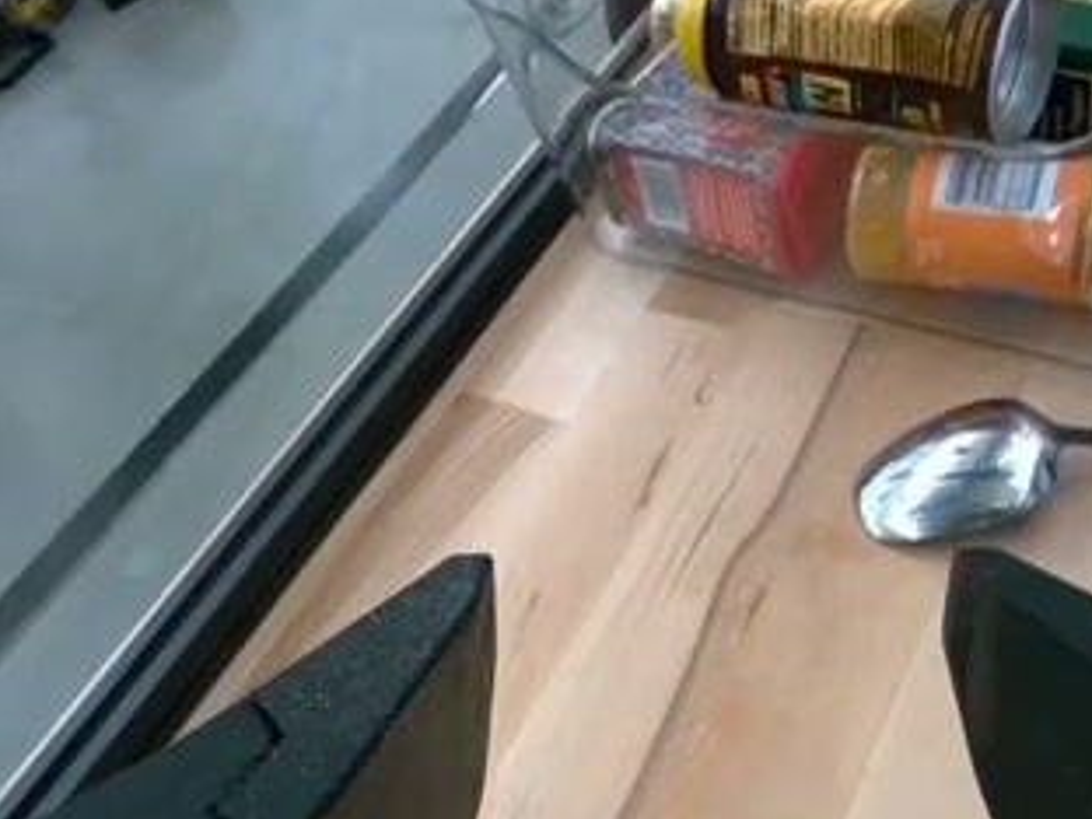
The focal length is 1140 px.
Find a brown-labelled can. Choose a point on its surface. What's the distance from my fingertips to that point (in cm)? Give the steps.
Where the fingertips would meet: at (724, 599), depth ≈ 11.0 cm
Brown-labelled can: at (894, 50), depth ≈ 32.2 cm
Forward = object depth - fingertip depth = 32.2 - 11.0 = 21.2 cm
Right of the fingertips ≈ 6.8 cm
Down from the fingertips ≈ -11.8 cm
Distance = √(forward² + right² + down²) = √(21.2² + 6.8² + (-11.8)²) = 25.2 cm
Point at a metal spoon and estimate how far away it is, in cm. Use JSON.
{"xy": [964, 474], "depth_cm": 31.8}
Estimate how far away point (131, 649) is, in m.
0.33
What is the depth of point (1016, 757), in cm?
9.1
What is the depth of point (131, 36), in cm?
270.1
